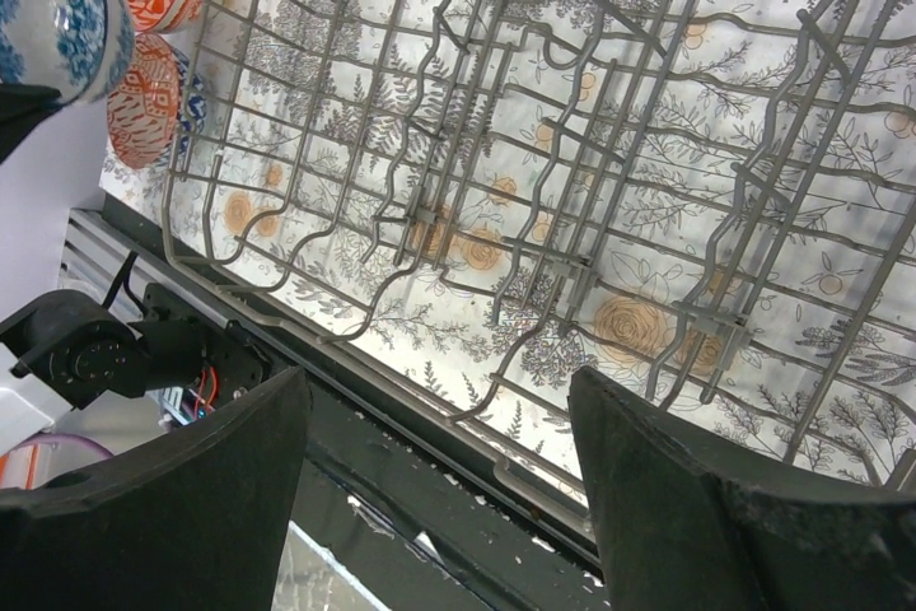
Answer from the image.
The blue-and-white bowl seen at (60, 41) right of the gripper? Write 1 for yes and 0 for no.
Answer: 0
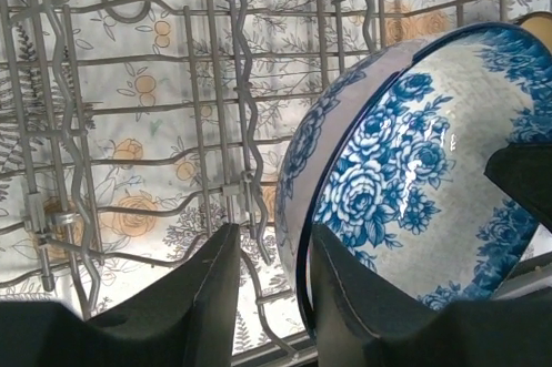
The blue-and-white bowl seen at (403, 129) right of the gripper? Write 1 for yes and 0 for no.
Answer: 1
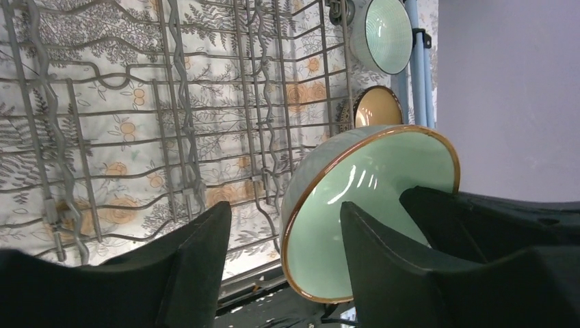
The pale green bowl seen at (379, 160) right of the gripper? Write 1 for yes and 0 for no.
Answer: 1
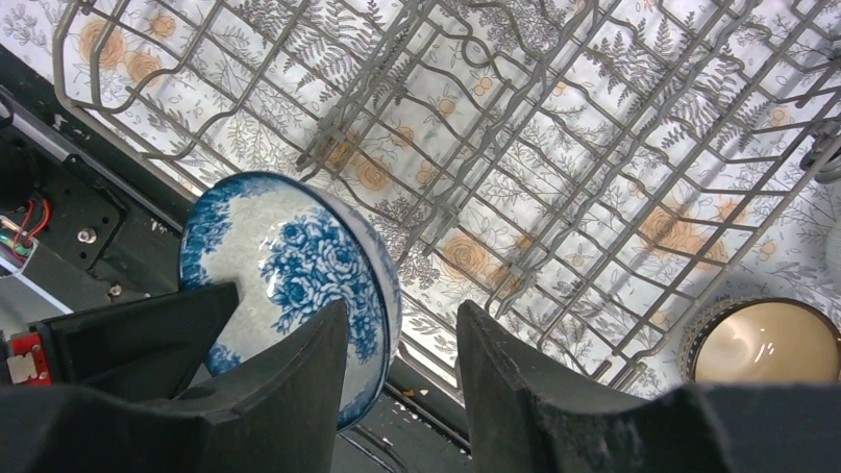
The blue-and-white bowl seen at (277, 239) right of the gripper? Write 1 for yes and 0 for no.
Answer: 0
